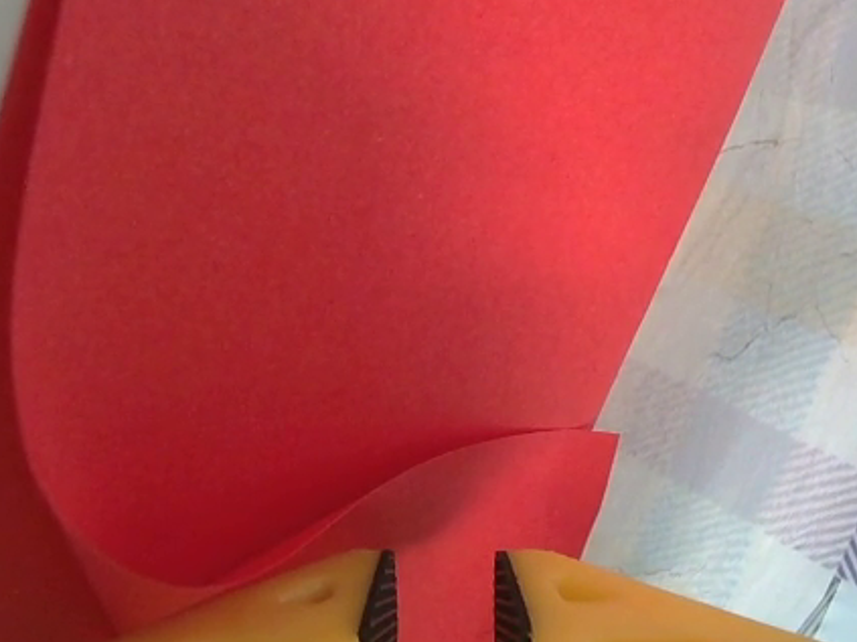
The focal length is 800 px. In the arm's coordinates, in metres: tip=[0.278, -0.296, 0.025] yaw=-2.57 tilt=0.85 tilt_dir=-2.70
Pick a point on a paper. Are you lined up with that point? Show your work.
Paper: pixel (387, 165)
Going straight down, the gripper lands at: (384, 546)
Offset right in the picture ≈ 0.004 m
Offset up in the picture ≈ 0.049 m
Picture right, in the arm's axes = (cos(yaw), sin(yaw)) = (cos(-2.57), sin(-2.57)) = (-0.841, -0.541)
Picture up, in the arm's axes = (-sin(yaw), cos(yaw)) = (0.541, -0.841)
Move = offset right × picture right + offset up × picture up = 0.004 × (-0.841, -0.541) + 0.049 × (0.541, -0.841) = (0.023, -0.043) m
Target = tip + move = (0.278, -0.296) + (0.023, -0.043) = (0.301, -0.339) m
Distance to move = √(0.023² + (-0.043)²) = 0.049 m
Lined up (within 0.02 m)? 0.049 ≥ 0.02, so no
